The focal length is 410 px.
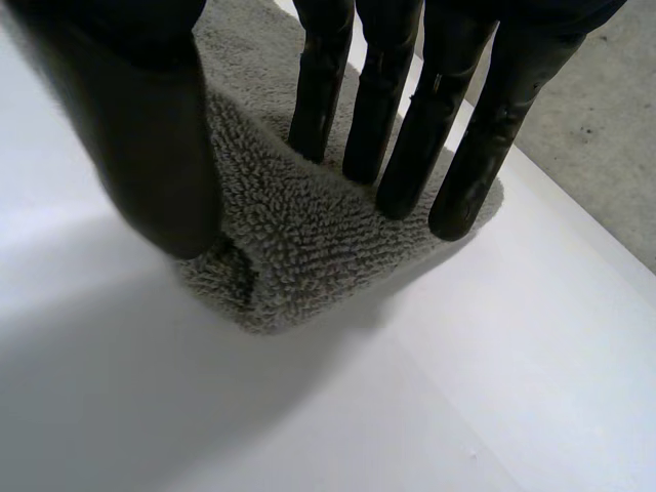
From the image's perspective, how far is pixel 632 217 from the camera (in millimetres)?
549

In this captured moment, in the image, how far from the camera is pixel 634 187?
1.769 ft

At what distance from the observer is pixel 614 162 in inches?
21.51

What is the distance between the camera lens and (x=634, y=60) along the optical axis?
20.05 inches

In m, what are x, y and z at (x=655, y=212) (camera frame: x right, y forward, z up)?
(0.441, 0.533, 0.040)

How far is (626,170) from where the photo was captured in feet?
1.774

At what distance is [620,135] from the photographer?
1.757 feet

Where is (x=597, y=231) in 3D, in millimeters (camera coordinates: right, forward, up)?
(330, 484, 14)

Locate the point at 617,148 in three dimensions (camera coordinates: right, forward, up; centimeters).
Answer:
(39.7, 54.1, 12.8)

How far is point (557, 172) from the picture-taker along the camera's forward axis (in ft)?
1.935

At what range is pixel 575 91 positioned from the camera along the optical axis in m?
0.554

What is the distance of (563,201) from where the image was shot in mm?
508
